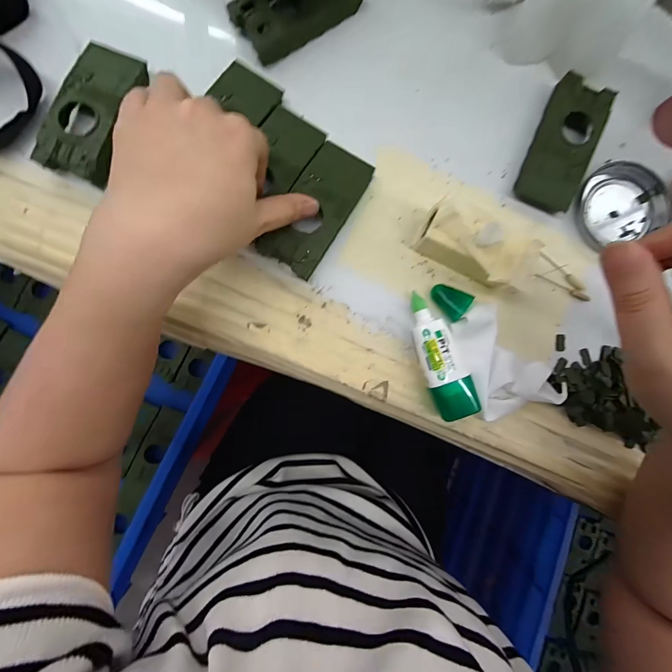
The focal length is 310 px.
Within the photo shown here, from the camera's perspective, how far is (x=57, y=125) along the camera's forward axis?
0.743ft

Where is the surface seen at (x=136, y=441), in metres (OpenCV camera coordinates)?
(-0.278, 0.147, 0.432)

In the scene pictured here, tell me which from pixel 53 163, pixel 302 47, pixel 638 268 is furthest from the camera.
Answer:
pixel 302 47

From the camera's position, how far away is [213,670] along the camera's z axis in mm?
141

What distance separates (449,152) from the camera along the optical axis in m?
0.260

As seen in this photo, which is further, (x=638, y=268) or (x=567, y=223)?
(x=567, y=223)

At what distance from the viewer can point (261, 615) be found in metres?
0.167

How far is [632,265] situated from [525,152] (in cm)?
18.0

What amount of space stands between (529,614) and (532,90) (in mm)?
741

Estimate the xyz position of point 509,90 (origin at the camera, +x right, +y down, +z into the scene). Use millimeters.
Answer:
(149, -210, 264)

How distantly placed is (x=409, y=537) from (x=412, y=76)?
0.451 m

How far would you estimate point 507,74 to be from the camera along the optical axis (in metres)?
0.265

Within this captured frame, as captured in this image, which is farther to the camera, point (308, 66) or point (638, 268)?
point (308, 66)

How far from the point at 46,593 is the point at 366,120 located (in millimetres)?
364

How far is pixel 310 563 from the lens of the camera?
0.665ft

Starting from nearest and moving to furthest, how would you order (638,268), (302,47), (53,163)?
(638,268), (53,163), (302,47)

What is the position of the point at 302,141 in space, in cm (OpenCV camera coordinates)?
(-2.6, -15.4, 24.4)

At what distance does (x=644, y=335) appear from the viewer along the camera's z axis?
0.141 metres

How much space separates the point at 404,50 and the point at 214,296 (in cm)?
26.3

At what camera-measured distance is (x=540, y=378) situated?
248mm

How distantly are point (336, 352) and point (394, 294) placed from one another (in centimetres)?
6.8

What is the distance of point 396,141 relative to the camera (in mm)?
260
